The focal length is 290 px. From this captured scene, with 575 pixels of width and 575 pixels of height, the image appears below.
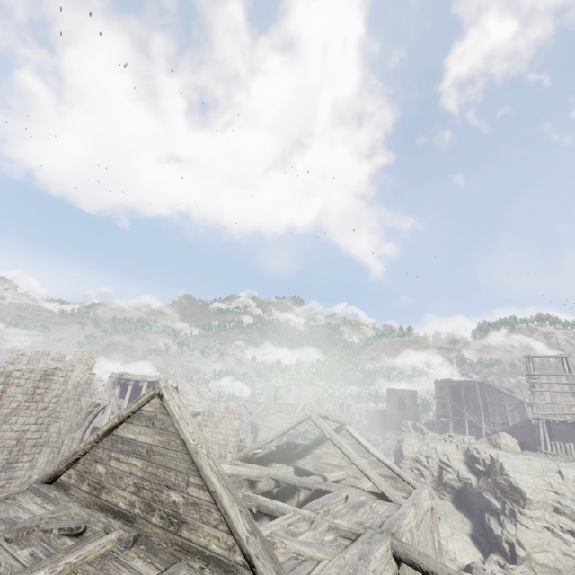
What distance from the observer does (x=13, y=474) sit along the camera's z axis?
1934cm

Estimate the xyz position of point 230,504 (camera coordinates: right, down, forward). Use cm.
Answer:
(-109, 415, 550)

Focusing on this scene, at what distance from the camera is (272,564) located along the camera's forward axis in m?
4.82

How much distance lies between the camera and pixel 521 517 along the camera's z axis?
17.1m

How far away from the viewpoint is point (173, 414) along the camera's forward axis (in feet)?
23.0

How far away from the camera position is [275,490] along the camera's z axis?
18672mm

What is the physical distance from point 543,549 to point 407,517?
13250mm

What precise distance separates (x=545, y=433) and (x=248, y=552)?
102ft

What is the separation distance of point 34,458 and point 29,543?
66.5 feet

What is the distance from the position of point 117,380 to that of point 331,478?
30075 mm

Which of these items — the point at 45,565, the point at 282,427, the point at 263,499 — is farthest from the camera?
the point at 282,427

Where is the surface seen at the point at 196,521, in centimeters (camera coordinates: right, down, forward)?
(-181, 465, 571)

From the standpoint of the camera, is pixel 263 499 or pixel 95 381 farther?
pixel 95 381

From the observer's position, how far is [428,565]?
23.2 ft

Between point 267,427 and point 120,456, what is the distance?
133 feet

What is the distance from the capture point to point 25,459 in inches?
787

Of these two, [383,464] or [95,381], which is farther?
[95,381]

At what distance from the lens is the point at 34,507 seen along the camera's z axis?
24.3 ft

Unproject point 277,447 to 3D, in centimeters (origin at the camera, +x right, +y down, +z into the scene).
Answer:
(-58, 906, 1625)

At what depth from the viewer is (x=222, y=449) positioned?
17609 mm

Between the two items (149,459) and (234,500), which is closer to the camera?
(234,500)

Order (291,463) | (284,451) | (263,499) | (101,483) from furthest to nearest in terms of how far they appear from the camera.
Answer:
1. (291,463)
2. (284,451)
3. (263,499)
4. (101,483)

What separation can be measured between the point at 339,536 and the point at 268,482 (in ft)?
22.4
